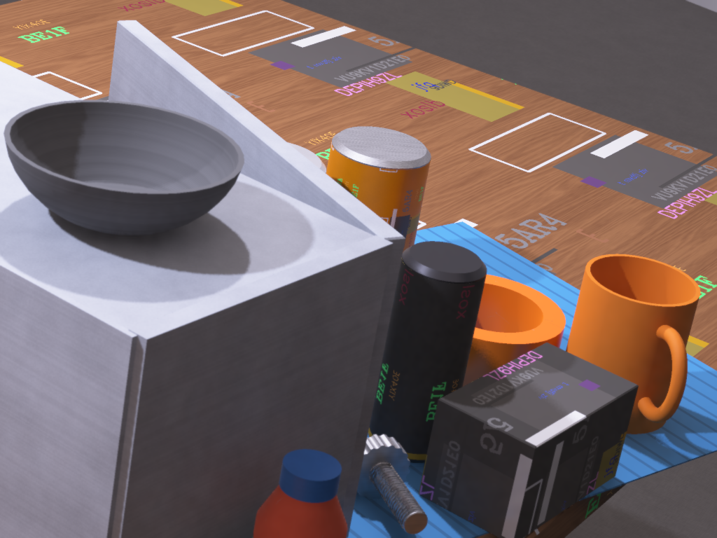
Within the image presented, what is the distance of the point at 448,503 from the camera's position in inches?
44.54

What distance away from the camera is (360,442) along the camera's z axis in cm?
105.5

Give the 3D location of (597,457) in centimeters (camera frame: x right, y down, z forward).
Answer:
(14.9, 11.7, 116.6)

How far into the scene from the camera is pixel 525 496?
1.097 m

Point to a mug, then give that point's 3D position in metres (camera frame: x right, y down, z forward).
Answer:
[637, 330], at (0.183, 0.040, 1.227)

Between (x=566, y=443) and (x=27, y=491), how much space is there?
347 millimetres

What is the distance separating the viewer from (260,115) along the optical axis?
1698mm

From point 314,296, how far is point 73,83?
2.638 ft

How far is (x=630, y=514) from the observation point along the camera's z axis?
2.437 metres

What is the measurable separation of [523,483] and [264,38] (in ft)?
2.975

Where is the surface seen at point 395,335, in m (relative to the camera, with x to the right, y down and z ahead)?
(0.023, 0.041, 1.150)

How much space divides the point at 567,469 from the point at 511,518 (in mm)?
53

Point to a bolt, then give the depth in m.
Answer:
[390, 481], 1.105 m

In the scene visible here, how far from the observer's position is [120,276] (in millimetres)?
903

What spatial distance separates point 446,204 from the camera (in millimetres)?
1579

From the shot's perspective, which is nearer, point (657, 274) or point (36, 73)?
point (657, 274)

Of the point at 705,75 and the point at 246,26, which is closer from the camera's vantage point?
the point at 246,26

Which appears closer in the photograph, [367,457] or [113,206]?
[113,206]

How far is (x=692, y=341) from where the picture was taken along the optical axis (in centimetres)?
141.3
